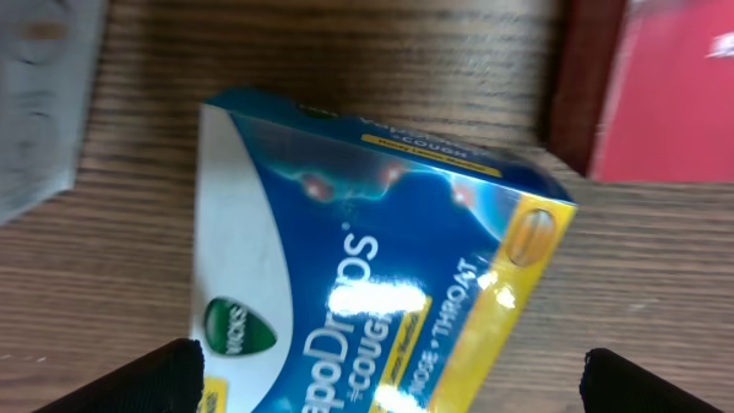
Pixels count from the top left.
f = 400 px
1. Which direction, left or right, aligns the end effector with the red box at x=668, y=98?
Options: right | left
right
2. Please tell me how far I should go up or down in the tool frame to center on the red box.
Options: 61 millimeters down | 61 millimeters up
61 millimeters up
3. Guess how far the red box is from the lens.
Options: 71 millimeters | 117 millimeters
71 millimeters
